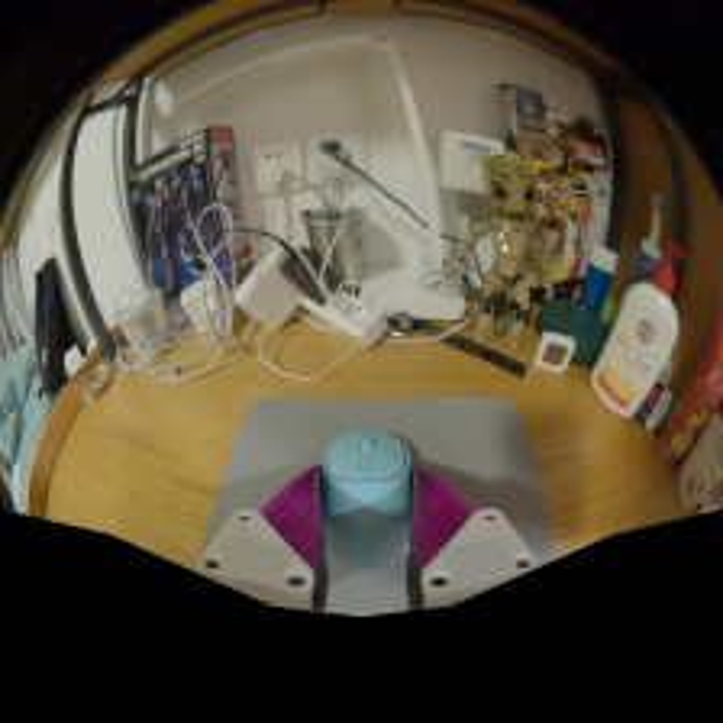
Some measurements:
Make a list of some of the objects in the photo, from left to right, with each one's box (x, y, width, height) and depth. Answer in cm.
- white power adapter: [181, 281, 45, 51]; 28.9 cm
- gray mouse pad: [203, 397, 352, 216]; 21.3 cm
- white power adapter: [236, 249, 67, 80]; 32.5 cm
- stainless steel cup: [300, 207, 68, 74]; 35.3 cm
- white cable: [320, 223, 54, 103]; 31.1 cm
- black ruler: [420, 323, 106, 55]; 28.7 cm
- wooden robot figurine: [455, 152, 81, 197]; 30.4 cm
- small white square frame: [533, 332, 42, 39]; 26.3 cm
- teal container: [536, 300, 74, 68]; 27.4 cm

